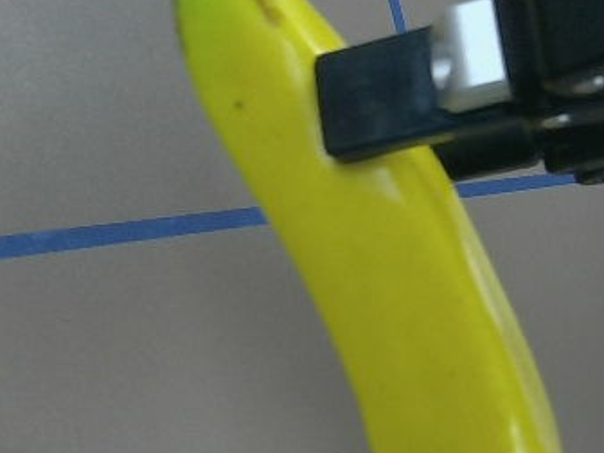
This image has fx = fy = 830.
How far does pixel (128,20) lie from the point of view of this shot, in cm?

about 43.3 cm

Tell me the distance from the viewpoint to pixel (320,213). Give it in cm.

about 17.9 cm

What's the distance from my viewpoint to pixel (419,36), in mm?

about 157 mm

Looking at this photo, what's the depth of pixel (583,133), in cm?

about 17.7 cm

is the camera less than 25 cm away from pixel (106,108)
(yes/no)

no

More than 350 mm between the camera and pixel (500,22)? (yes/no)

no

